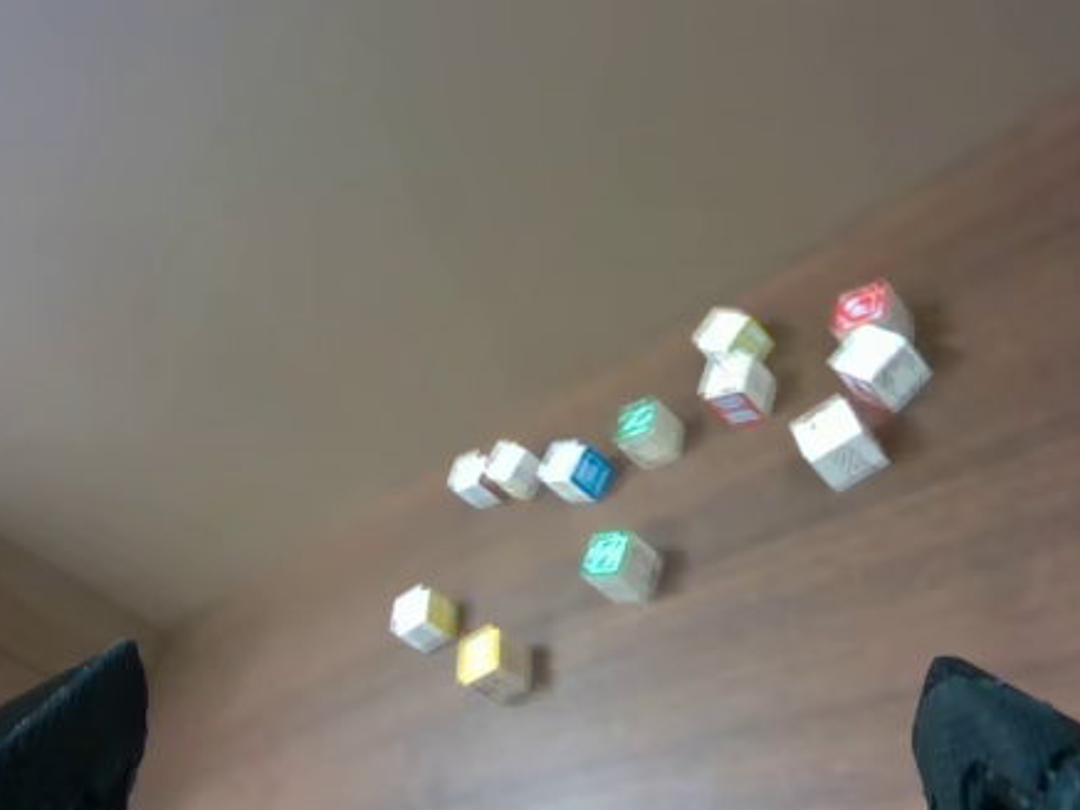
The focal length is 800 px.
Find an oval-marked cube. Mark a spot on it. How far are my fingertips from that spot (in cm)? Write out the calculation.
Where the fingertips would meet: at (529, 695), depth ≈ 9.5 cm
Oval-marked cube: at (493, 658), depth ≈ 48.2 cm
Ahead = object depth − fingertip depth = 48.2 − 9.5 = 38.7 cm
Right of the fingertips ≈ -2.3 cm
Down from the fingertips ≈ 12.0 cm
Straight-line distance = √(ahead² + right² + down²) = √(38.7² + (-2.3)² + 12.0²) = 40.6 cm
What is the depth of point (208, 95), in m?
0.53
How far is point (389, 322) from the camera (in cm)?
65.6
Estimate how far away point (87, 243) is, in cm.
63.1
